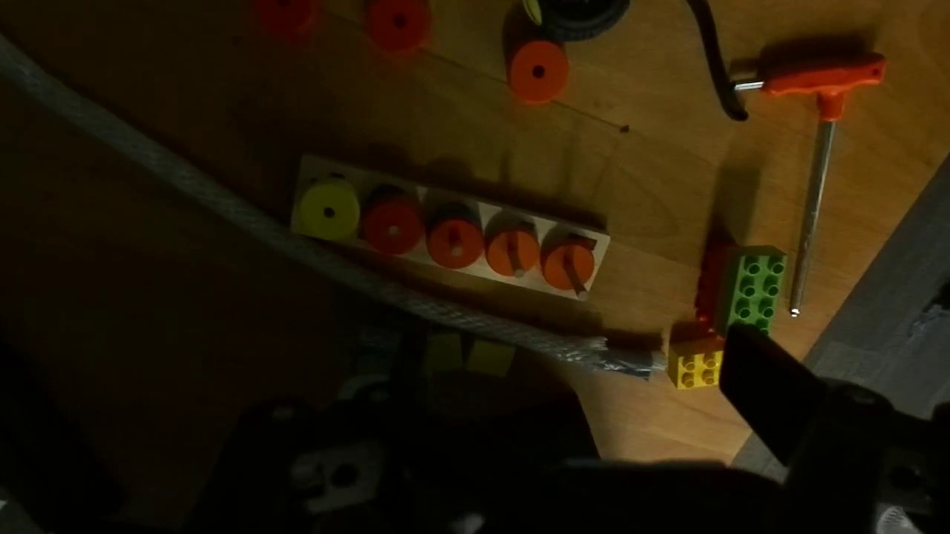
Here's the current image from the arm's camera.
Q: What does the round yellow disc located at (328, 202) measure across? A rough figure will do. Write numbers in words.
A: four centimetres
Q: Which of these two is further from the camera: the yellow square block located at (694, 362), the round yellow disc located at (328, 202)?
A: the yellow square block
Q: Could you work out the distance between the round yellow disc located at (328, 202) and the peg board located at (496, 213)? A rough figure will do. Write numbers in words.
A: eleven centimetres
Q: Need depth of the peg board from the camera. A rough figure will do. Write numbers in words.
A: thirty-seven centimetres
